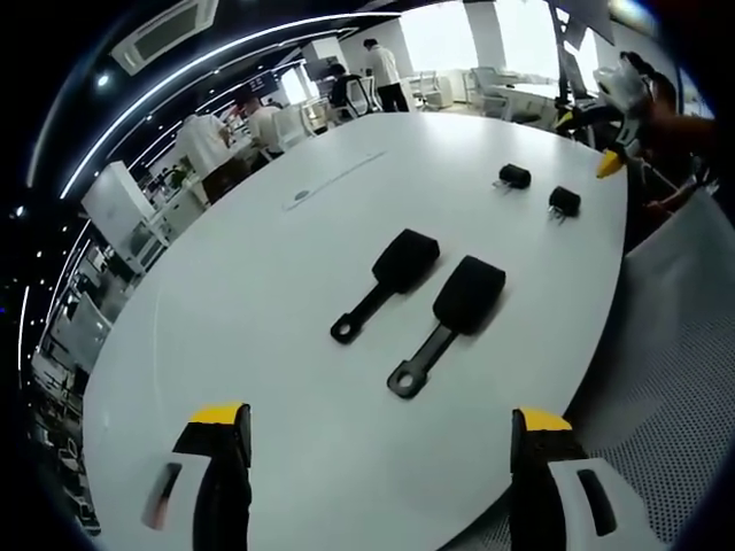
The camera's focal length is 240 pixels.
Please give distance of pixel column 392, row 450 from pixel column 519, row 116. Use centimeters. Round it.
295 centimeters

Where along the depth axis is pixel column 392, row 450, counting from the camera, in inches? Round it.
7 inches

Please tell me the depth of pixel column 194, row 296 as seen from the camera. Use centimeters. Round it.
41 centimeters

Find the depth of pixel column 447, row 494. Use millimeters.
146 millimeters

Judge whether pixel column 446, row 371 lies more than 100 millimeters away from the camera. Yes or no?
Yes

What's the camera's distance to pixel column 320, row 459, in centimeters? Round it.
19 centimeters

